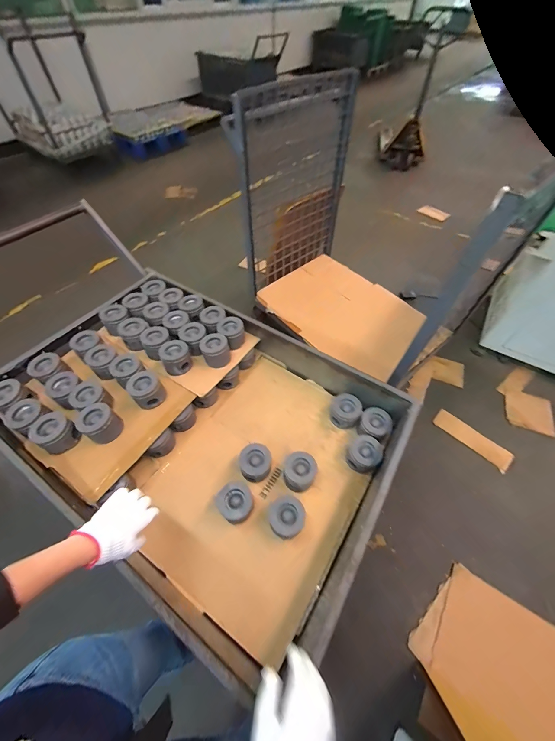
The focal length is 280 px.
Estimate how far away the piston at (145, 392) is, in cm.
84.6
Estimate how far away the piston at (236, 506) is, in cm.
75.0
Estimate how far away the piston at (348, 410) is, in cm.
90.4
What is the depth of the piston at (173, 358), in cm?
92.9
